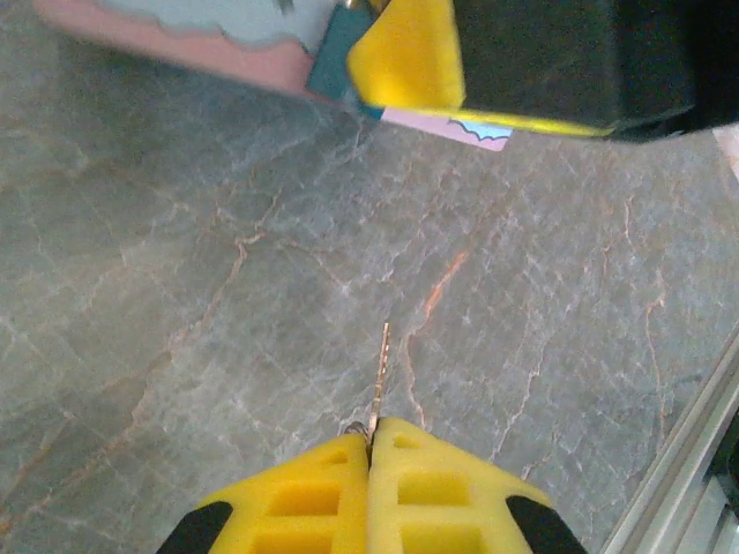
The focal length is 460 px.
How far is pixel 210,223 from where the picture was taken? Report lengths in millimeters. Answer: It's about 193 millimeters away.
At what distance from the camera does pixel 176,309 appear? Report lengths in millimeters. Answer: Depth: 176 millimeters.
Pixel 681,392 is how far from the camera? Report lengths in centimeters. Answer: About 36.3 centimeters.
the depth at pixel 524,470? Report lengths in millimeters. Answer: Somewhere near 250 millimeters.
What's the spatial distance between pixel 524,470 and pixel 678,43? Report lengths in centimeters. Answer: Around 22.4 centimeters.
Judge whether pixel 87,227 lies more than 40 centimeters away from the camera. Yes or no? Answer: no
